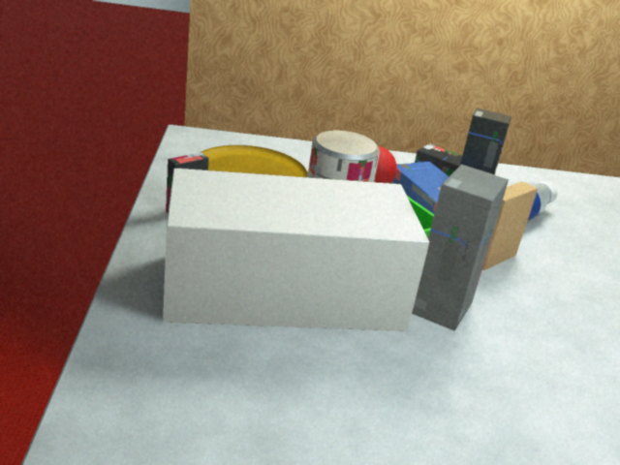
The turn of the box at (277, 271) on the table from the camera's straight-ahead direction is 79 deg.
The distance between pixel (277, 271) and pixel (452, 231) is 0.163 m.
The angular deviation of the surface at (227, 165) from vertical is 90 deg.
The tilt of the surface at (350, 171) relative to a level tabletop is 90 deg.
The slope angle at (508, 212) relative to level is 90 deg.
